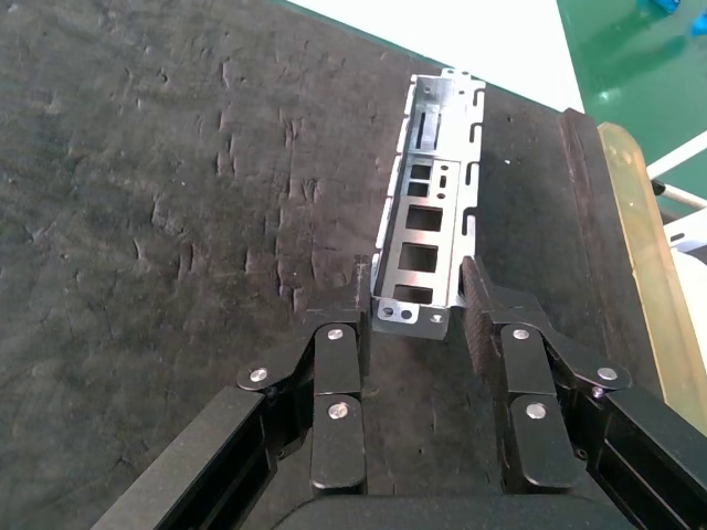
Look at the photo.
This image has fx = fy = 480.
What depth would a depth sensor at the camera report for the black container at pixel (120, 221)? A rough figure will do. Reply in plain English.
Judging by eye, the black container at pixel (120, 221) is 16 cm from the camera.
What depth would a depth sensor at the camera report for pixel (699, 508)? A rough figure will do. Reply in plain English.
Judging by eye, pixel (699, 508) is 7 cm from the camera.
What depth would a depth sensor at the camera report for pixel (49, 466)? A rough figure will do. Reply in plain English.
Judging by eye, pixel (49, 466) is 13 cm from the camera.
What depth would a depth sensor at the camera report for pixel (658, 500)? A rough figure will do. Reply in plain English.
Judging by eye, pixel (658, 500) is 8 cm from the camera.
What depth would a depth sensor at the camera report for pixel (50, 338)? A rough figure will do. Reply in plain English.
Judging by eye, pixel (50, 338) is 14 cm from the camera.
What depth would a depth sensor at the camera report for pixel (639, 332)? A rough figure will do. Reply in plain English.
Judging by eye, pixel (639, 332) is 24 cm from the camera.
